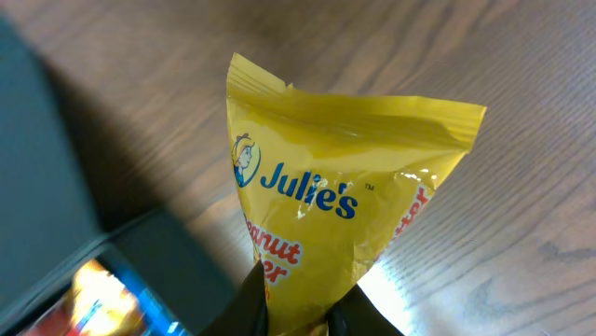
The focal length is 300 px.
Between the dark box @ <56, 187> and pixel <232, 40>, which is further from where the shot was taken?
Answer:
pixel <232, 40>
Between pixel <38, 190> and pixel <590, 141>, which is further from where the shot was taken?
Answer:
pixel <590, 141>
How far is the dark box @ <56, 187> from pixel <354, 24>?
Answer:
24.3cm
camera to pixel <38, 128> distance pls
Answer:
21.8cm
